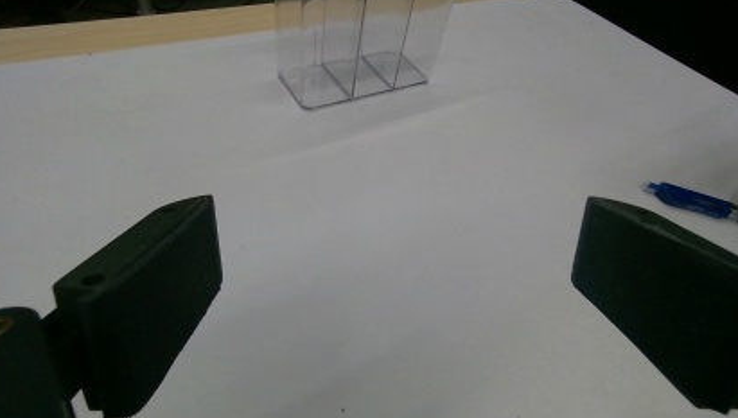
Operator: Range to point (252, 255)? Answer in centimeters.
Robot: Roughly 22.2 centimeters.
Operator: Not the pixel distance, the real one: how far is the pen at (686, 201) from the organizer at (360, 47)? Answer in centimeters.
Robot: It's about 27.7 centimeters.
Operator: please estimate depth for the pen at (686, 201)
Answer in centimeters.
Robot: I'd estimate 29.6 centimeters.
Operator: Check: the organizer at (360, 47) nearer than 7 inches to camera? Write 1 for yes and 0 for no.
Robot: 0
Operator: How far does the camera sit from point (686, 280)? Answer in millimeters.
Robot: Somewhere near 70 millimeters.
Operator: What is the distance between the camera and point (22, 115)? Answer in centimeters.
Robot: Depth: 26.5 centimeters.
